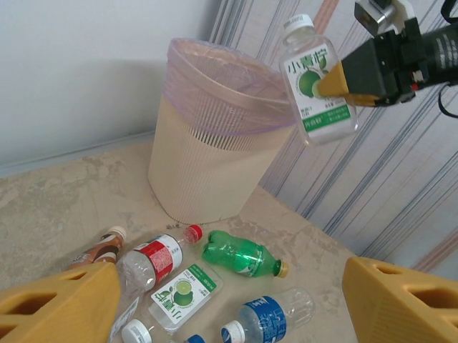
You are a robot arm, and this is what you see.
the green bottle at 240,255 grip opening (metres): 0.06
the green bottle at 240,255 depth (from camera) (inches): 19
